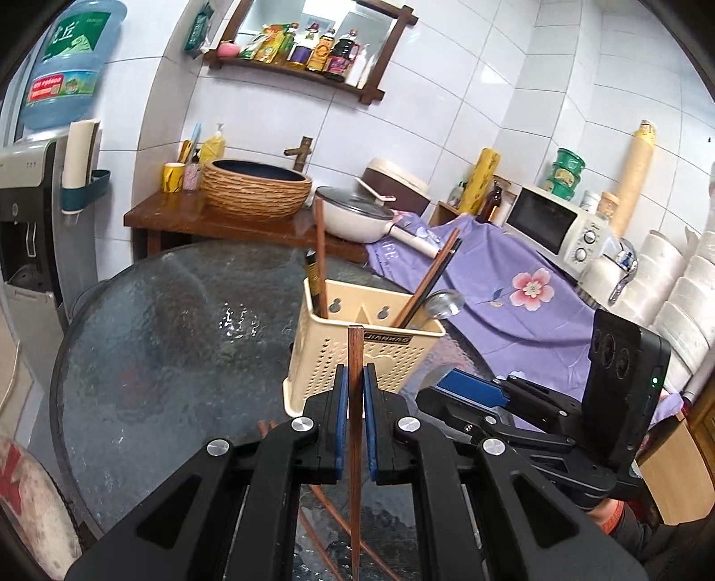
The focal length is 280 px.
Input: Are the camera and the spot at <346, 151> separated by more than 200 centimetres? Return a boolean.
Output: False
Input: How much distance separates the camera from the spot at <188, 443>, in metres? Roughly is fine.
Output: 0.22 metres.
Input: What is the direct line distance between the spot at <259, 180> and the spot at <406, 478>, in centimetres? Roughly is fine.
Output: 77 centimetres.
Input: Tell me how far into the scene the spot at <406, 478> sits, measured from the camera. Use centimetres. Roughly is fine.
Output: 7 centimetres.
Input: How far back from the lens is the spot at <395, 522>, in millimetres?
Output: 220 millimetres.
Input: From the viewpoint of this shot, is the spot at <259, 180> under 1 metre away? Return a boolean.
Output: True
